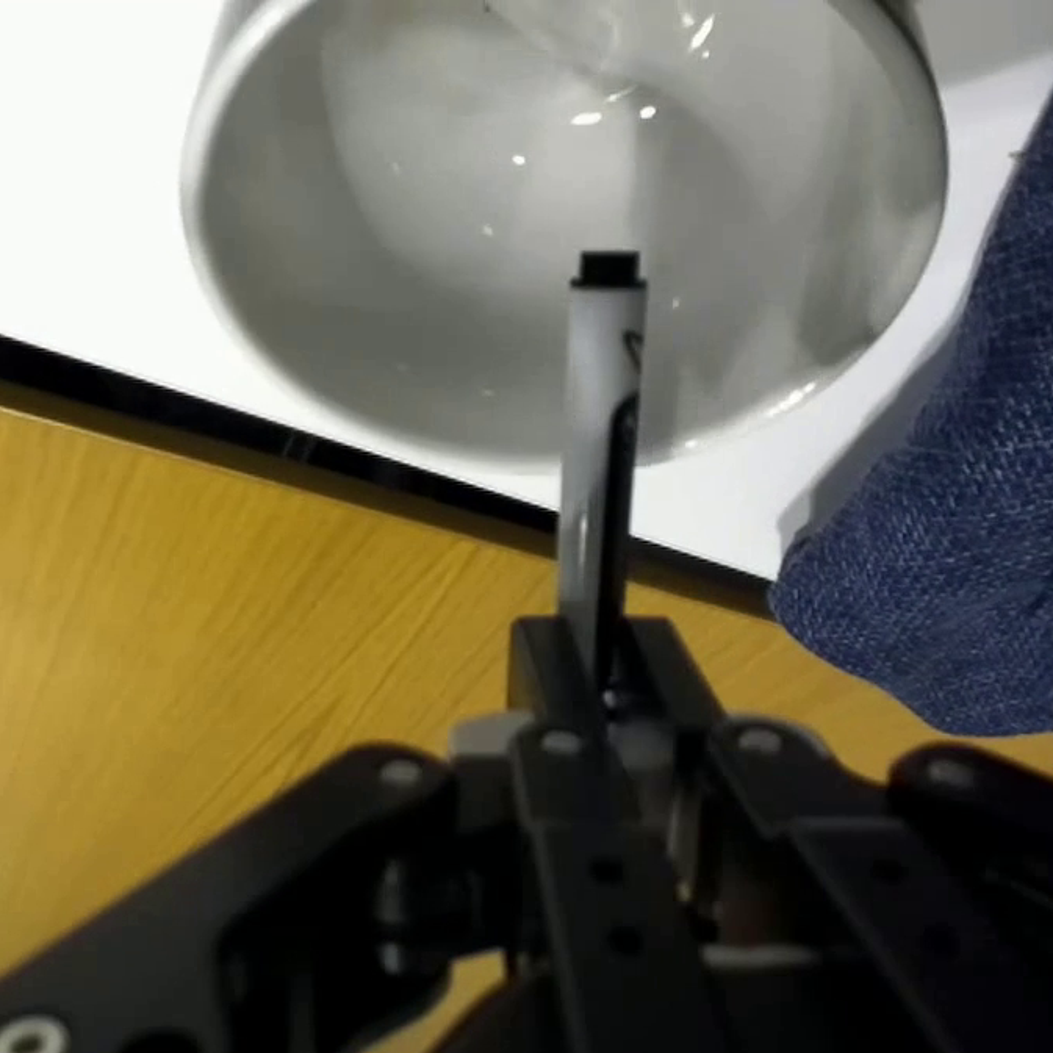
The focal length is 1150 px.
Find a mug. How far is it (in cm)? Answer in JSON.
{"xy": [438, 143], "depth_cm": 25.1}
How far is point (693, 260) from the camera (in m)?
0.24
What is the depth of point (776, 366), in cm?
21.4
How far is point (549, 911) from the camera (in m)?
0.09
